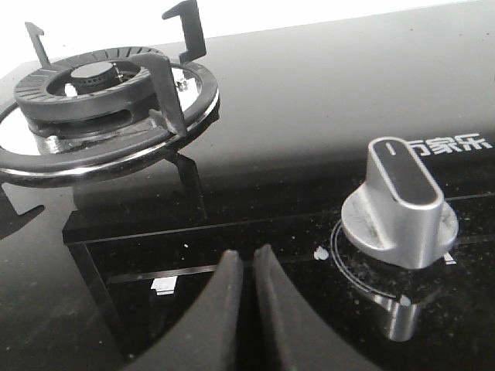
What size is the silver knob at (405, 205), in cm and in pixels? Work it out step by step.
Physical size ≈ 3.8 cm
Edge pixels: (382, 260), (423, 165)
Apparent size = √((423 − 382)² + (260 − 165)²) = 103 px
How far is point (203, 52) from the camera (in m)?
0.363
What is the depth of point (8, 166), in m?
0.254
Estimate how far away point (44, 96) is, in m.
0.288
